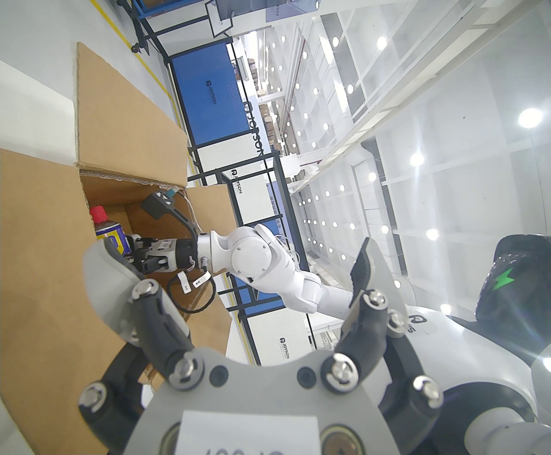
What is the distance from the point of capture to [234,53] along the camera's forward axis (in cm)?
300.4

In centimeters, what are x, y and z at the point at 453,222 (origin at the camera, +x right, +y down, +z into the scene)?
(389.8, -17.9, 404.2)

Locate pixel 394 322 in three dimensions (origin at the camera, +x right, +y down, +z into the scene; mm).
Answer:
(51, 35, 78)

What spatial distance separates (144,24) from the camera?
212.4 cm

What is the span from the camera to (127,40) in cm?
198.2

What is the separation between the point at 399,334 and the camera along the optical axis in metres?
0.074

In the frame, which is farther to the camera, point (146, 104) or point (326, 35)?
point (326, 35)

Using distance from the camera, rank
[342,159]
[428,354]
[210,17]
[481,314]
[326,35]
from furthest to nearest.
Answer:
[342,159], [326,35], [210,17], [481,314], [428,354]

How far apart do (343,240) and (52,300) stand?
7.131m

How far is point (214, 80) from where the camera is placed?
3.001 m

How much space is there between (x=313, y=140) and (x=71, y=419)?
7102 millimetres

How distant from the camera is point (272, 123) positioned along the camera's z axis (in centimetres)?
609.9

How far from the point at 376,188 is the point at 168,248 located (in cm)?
601.0

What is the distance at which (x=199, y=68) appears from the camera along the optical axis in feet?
9.750

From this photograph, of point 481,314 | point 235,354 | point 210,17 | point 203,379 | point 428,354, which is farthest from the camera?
point 235,354

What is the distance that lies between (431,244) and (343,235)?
8.293ft

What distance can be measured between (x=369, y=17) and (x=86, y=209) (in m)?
5.706

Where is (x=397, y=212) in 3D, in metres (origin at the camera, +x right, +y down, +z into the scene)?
(3.326, -0.472, 5.031)

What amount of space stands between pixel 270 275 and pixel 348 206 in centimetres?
652.7

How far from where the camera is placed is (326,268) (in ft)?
22.059

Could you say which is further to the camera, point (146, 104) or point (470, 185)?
point (470, 185)

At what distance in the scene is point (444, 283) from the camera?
4.268 m

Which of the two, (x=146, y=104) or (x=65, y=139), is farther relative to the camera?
(x=65, y=139)
